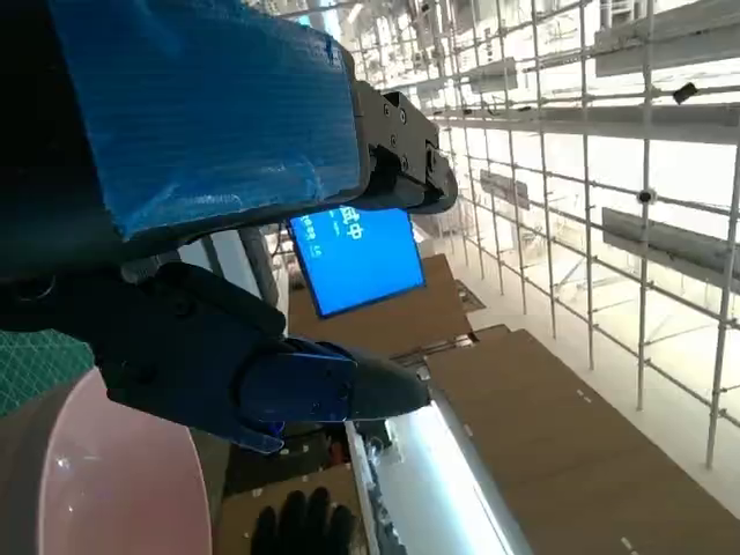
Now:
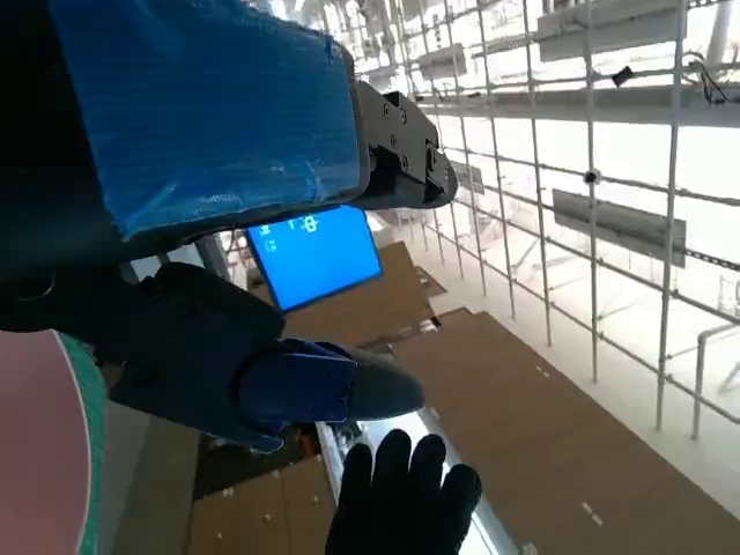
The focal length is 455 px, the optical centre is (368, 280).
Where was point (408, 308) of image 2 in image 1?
[446, 321]
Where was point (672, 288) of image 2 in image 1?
[730, 317]
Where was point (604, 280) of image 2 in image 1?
[653, 304]
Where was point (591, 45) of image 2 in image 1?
[651, 61]
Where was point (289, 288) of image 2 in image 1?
[332, 293]
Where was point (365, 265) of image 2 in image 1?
[408, 275]
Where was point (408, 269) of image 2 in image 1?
[448, 282]
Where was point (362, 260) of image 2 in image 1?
[405, 270]
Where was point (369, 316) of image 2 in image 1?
[406, 327]
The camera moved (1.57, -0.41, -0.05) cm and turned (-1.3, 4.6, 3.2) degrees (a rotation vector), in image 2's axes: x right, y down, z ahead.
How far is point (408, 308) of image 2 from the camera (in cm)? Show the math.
Match in image 1: (446, 321)
Lens distortion: small
Without the rotation = (446, 321) rotated by (1.3, -4.6, -3.2) degrees = (411, 307)
Shift in x = 411 - 408 = 3 px, too small to triangulate
Depth ~ 367.7 cm
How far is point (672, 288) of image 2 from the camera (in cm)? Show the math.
Match in image 1: (730, 317)
Lens distortion: small
Without the rotation = (730, 317) rotated by (1.3, -4.6, -3.2) degrees = (675, 287)
Shift in x = 675 - 672 = 3 px, too small to triangulate
Depth ~ 280.9 cm
